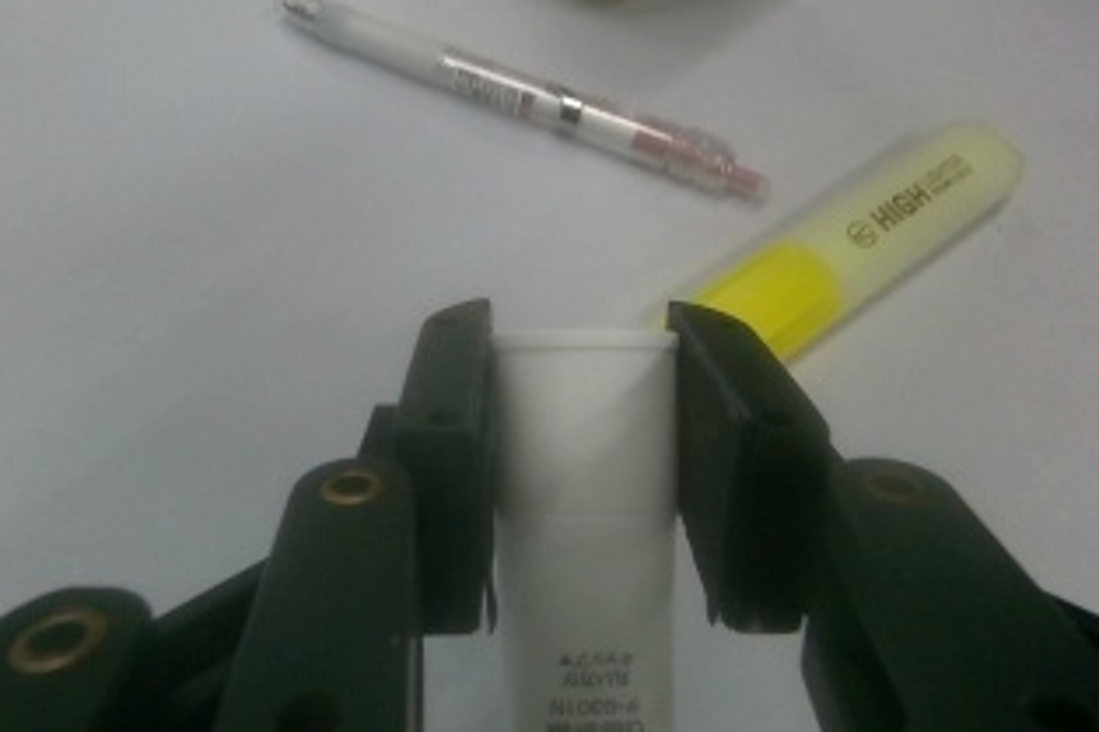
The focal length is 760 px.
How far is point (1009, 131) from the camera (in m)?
0.232
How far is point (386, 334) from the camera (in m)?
0.180
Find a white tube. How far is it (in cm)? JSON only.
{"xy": [586, 432], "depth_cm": 8.9}
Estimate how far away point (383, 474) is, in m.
0.073
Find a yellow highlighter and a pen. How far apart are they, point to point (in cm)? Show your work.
Yellow highlighter: pixel (848, 246), depth ≈ 18.7 cm
Pen: pixel (680, 152), depth ≈ 20.5 cm
Difference across the image ≈ 4.6 cm
Depth difference = 20.5 - 18.7 = 1.8 cm
Straight-line distance = √(difference across the image² + depth difference²) = √(4.6² + 1.8²) = 4.9 cm
